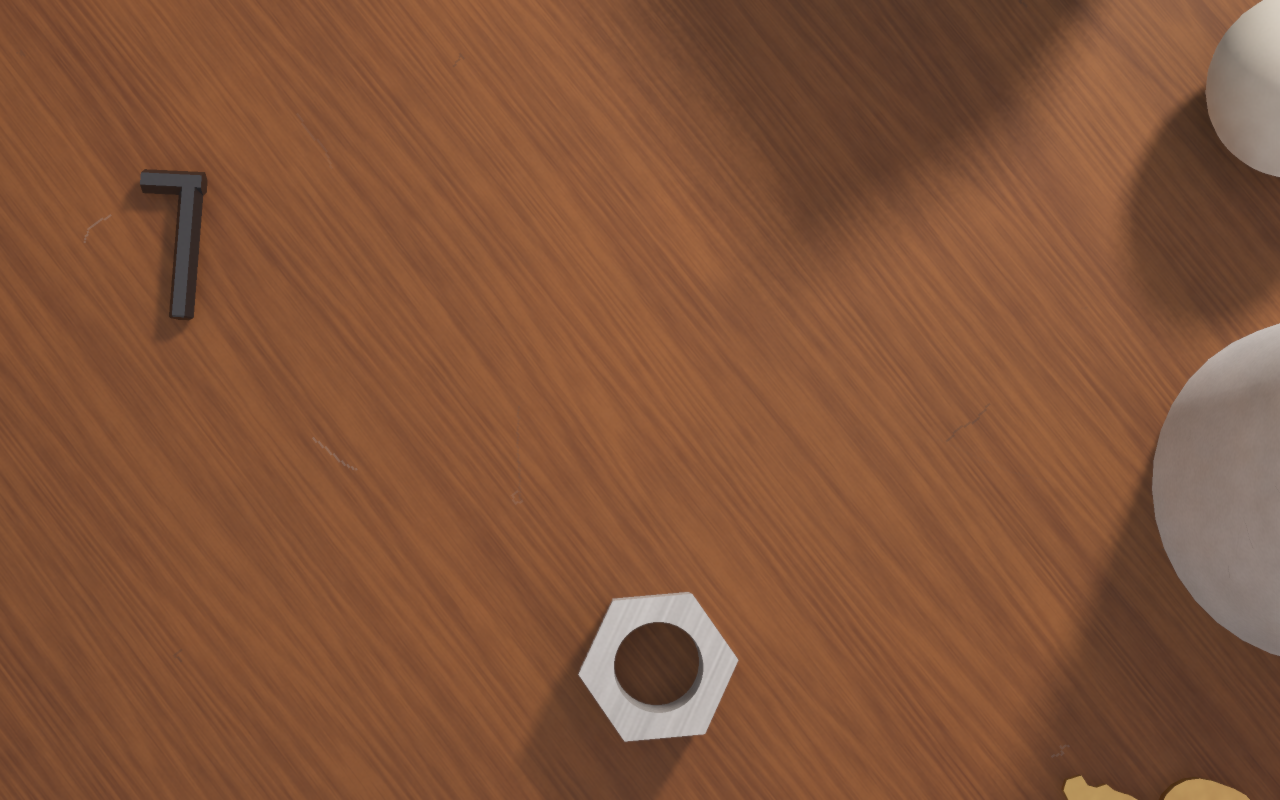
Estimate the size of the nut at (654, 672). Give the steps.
Physical size ≈ 3.7 cm
Edges: (624, 740), (691, 593)
Size in the image = √((691 - 624)² + (740 - 593)²) = 162 px
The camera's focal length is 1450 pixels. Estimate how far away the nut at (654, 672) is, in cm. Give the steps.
Depth = focal length · physical size / size in the image = 1450 · 3.7 / 162 = 33.1 cm
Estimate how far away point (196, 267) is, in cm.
35.5
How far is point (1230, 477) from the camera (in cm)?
31.2
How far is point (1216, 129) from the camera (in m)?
0.35
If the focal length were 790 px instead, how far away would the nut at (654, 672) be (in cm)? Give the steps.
Depth = focal length · physical size / size in the image = 790 · 3.7 / 162 = 18.0 cm
